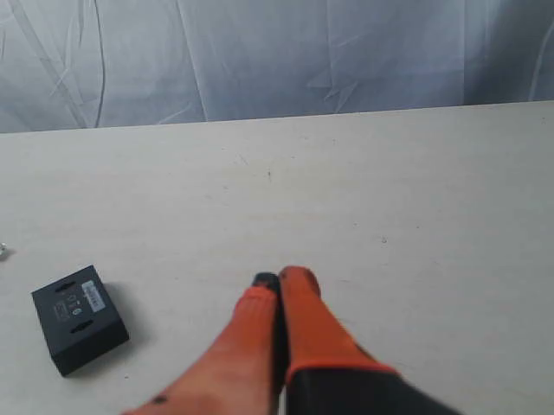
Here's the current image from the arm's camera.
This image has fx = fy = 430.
Would a move to the left bring the gripper in line with the box at pixel column 79, row 318? Yes or no? Yes.
How much up-down offset separates the box at pixel column 79, row 318 from the TCP's approach line in the tool frame? Down: 13.7 cm.
fingertips to the box at pixel column 79, row 318, forward component along the tool axis only? About 17.9 cm.
